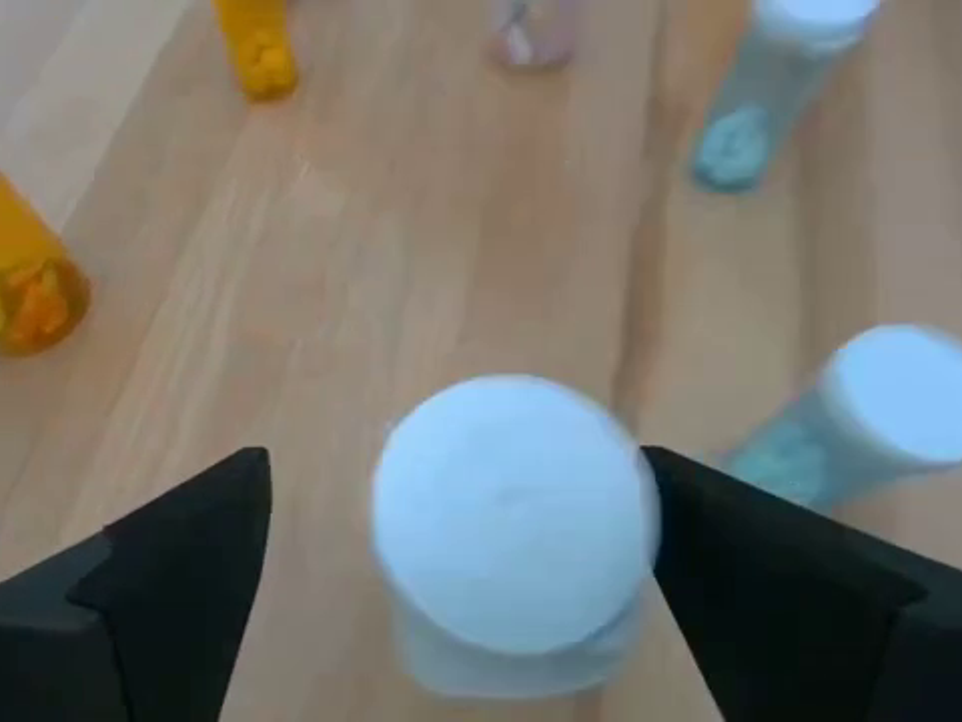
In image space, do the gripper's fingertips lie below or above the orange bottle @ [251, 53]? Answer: Below.
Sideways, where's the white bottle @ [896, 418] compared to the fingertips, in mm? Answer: Right 79 millimeters.
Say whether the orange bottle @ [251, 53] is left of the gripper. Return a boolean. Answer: True
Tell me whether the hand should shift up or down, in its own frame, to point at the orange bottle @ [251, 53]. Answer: Up.
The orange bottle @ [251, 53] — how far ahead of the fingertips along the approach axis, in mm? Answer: Approximately 151 millimeters.
